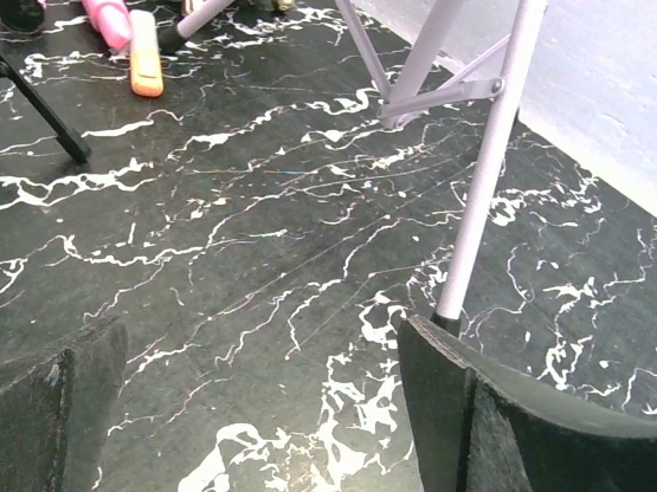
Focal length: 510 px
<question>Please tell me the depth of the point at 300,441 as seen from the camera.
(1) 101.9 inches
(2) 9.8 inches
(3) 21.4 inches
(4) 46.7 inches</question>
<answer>2</answer>
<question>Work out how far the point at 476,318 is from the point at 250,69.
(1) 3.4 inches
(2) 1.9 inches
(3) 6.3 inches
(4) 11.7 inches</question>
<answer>4</answer>
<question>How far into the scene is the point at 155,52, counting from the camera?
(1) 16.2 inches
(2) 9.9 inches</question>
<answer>1</answer>
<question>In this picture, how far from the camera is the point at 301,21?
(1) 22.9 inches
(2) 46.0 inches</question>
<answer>1</answer>
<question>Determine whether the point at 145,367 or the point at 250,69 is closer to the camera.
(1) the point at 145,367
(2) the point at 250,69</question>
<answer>1</answer>
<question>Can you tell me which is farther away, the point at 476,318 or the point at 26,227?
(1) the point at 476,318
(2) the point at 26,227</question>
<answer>1</answer>
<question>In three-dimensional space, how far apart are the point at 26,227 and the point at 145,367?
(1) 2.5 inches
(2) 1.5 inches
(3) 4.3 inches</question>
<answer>3</answer>
